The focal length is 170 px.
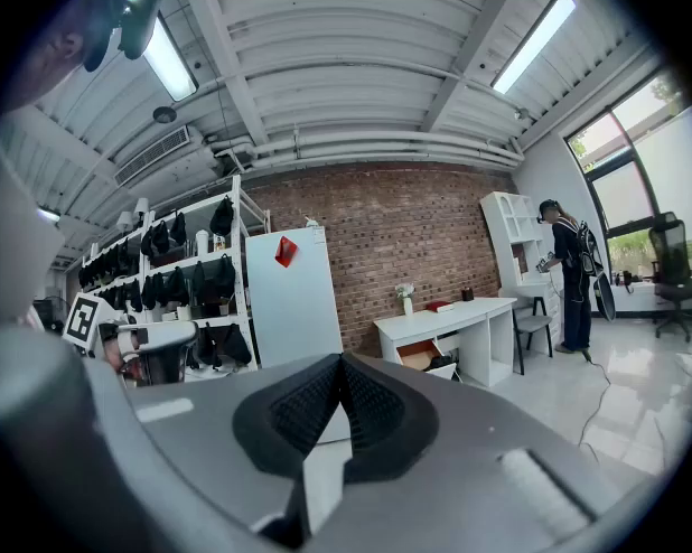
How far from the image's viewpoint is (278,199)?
5.618 ft

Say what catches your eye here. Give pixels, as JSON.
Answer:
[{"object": "open drawer", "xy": [429, 356]}]

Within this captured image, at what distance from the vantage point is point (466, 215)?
1853 millimetres

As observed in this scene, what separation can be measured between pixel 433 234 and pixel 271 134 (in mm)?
2235

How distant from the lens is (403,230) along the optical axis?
1768 millimetres

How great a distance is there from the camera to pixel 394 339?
41.33 inches

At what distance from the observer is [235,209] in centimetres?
97.8

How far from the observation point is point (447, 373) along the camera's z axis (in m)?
0.88

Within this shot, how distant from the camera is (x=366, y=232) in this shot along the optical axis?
1.74 meters

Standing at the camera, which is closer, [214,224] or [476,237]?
[214,224]

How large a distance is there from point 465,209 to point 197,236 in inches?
111.43

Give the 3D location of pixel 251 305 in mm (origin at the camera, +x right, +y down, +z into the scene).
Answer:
(-593, 181, 970)

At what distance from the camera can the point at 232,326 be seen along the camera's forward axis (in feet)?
2.92

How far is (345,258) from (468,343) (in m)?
1.51

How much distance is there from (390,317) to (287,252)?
119.1 centimetres

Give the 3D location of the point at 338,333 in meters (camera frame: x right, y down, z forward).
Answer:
(-0.044, 0.348, 1.011)

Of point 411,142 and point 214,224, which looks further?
point 411,142

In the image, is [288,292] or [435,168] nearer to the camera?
[288,292]
